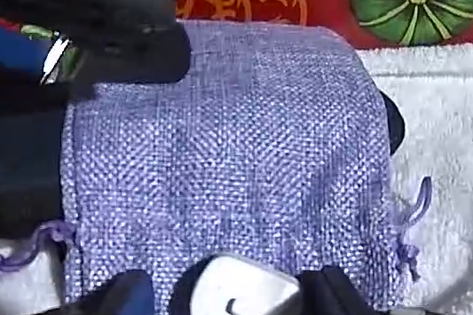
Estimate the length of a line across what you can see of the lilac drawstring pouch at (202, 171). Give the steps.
True size ≈ 9.3 cm
Edge pixels: (61, 181), (390, 158)
Size in pixels = √((390 − 61)² + (181 − 158)²) = 330 px
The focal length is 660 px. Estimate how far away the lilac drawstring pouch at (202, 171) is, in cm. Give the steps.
Distance = focal length × true size / size in pixels = 660 × 9.3 / 330 = 18.6 cm
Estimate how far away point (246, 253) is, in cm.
16.5
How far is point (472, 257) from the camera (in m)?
0.163
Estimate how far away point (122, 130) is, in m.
0.182
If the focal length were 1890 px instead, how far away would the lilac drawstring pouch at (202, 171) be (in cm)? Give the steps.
Distance = focal length × true size / size in pixels = 1890 × 9.3 / 330 = 53.3 cm
